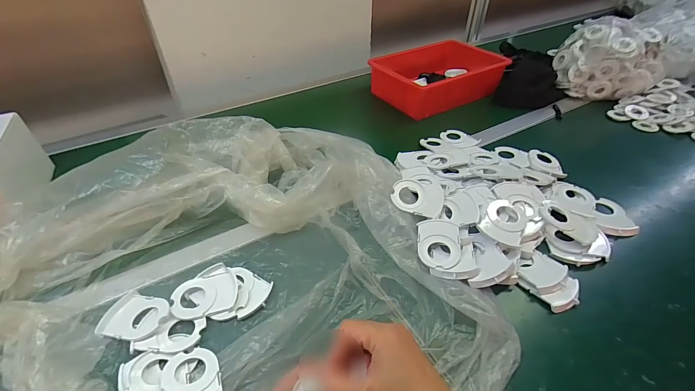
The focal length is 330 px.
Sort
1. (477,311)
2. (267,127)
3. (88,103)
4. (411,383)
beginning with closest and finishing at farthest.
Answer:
(411,383) → (477,311) → (267,127) → (88,103)

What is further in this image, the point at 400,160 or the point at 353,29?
the point at 353,29

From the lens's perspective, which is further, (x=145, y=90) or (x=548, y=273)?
(x=145, y=90)

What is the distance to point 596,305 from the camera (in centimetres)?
40.7

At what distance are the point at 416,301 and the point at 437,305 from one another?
0.03m

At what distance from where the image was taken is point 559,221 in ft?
1.56

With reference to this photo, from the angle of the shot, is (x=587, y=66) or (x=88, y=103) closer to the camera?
(x=587, y=66)

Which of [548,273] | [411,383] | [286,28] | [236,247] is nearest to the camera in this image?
[411,383]

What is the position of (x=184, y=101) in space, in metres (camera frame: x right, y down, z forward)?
(-0.532, -0.307, 1.060)

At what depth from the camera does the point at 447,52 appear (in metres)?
0.89

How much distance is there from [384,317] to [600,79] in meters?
0.74

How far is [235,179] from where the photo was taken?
1.574 ft

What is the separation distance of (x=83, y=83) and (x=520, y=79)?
1.65 m

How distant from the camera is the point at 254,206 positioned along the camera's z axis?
0.45m

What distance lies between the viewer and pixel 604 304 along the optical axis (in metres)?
0.41

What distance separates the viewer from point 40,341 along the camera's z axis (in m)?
0.35

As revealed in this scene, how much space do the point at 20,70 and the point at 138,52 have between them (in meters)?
0.41

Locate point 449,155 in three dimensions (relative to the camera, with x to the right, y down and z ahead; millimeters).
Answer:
(181, -71, 595)

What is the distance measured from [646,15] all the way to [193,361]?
1307 mm

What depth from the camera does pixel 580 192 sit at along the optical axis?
1.761 ft

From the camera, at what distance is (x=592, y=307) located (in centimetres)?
40.4

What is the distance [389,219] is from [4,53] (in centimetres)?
160.1

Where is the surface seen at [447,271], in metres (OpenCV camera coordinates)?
(0.125, 0.096, 0.423)
